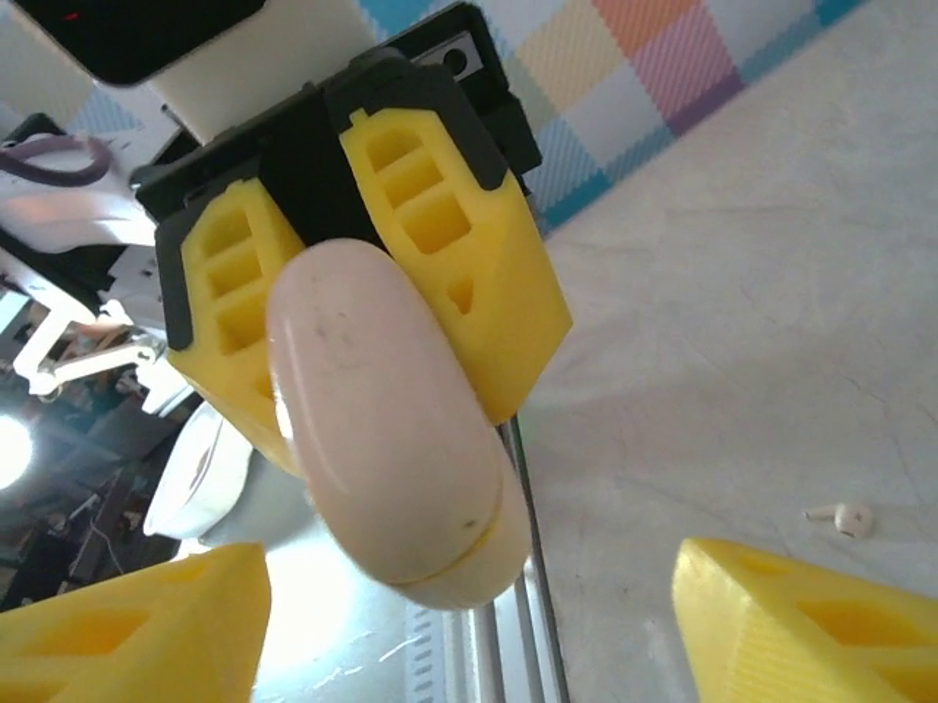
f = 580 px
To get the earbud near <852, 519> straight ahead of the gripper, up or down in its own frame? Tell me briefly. The gripper should go down.
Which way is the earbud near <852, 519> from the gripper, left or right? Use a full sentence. To reach the earbud near <852, 519>, the hand has to go right.
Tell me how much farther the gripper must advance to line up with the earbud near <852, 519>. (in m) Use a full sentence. The along-axis distance from the fingertips to the earbud near <852, 519> works out to 0.161 m.
